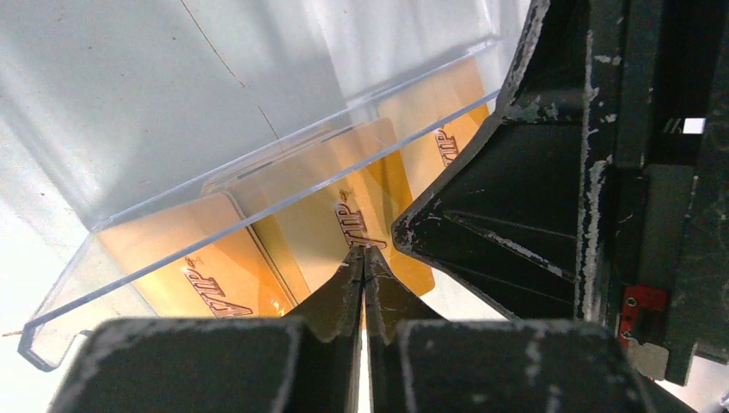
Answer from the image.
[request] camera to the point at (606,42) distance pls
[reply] 0.063m
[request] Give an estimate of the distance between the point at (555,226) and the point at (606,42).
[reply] 0.050m
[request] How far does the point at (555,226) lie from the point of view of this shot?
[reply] 0.099m
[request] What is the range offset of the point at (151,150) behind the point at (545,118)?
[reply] 0.047m
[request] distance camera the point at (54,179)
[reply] 0.125m
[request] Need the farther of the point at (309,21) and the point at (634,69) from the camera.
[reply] the point at (309,21)
